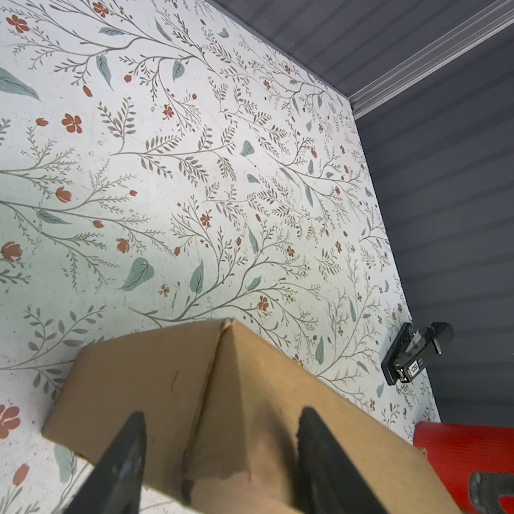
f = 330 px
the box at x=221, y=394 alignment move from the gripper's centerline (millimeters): right 1 / up 14
